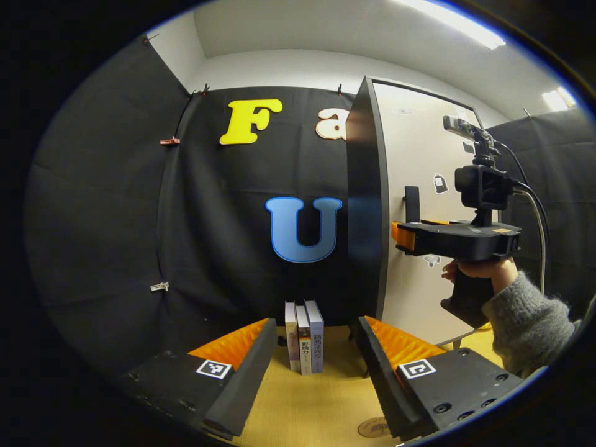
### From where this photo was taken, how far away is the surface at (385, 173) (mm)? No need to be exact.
About 370mm.

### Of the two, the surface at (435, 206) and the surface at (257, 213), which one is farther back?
The surface at (257, 213).

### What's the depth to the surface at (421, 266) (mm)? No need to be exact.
About 355mm.

